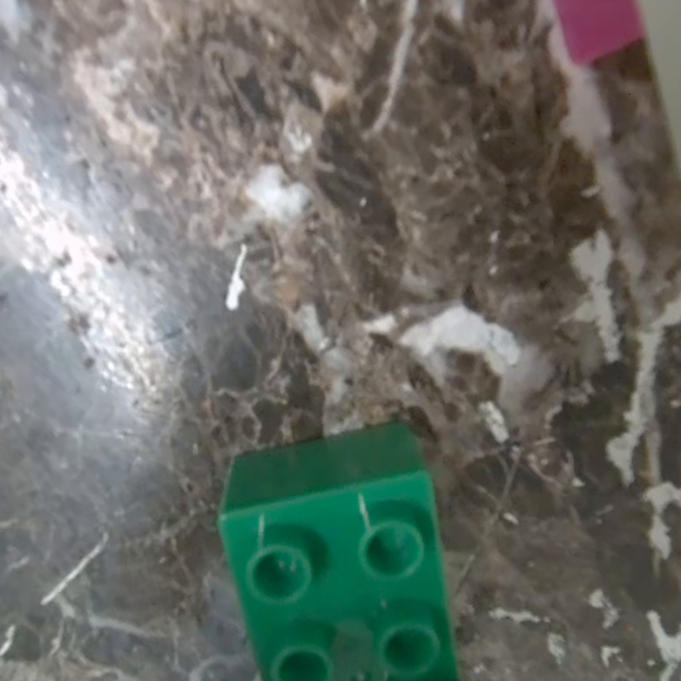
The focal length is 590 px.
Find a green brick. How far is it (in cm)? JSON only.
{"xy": [330, 514], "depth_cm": 8.4}
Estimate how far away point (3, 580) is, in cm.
10.8
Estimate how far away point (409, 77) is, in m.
0.086
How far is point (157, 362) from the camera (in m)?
0.097
